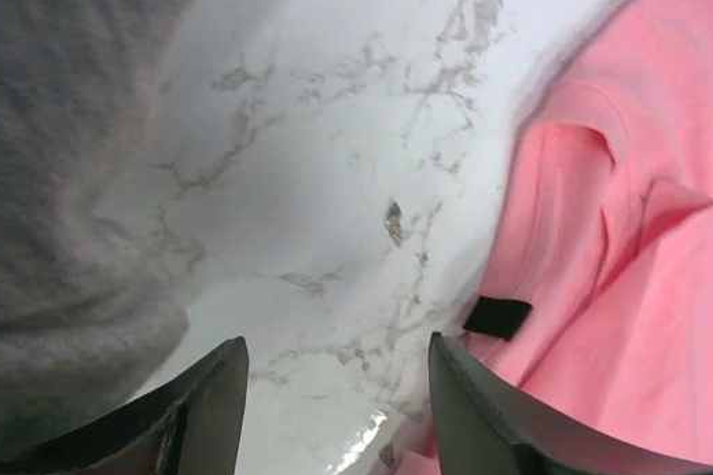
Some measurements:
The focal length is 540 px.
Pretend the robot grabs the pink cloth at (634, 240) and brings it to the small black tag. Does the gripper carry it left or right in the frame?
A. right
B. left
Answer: B
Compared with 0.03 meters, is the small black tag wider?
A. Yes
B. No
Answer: B
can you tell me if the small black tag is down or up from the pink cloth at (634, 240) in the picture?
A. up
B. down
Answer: B
